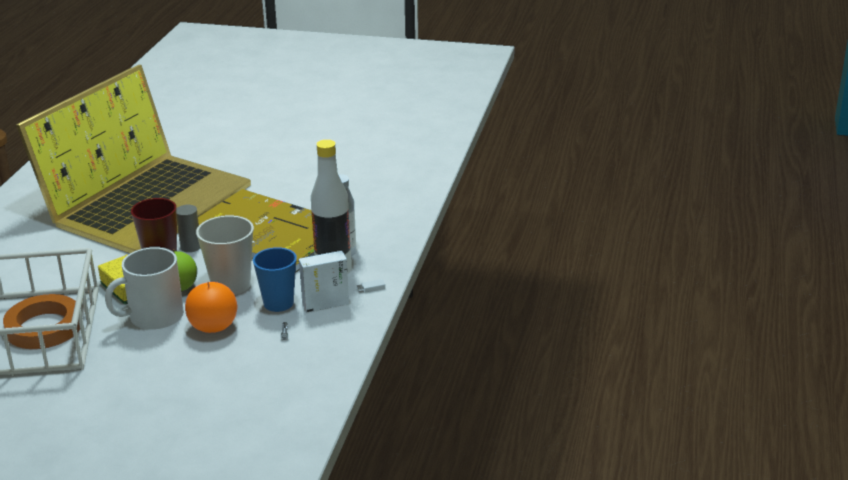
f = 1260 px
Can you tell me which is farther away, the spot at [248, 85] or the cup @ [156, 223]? the spot at [248, 85]
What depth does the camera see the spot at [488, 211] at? 3.83 metres
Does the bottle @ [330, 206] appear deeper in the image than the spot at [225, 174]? no
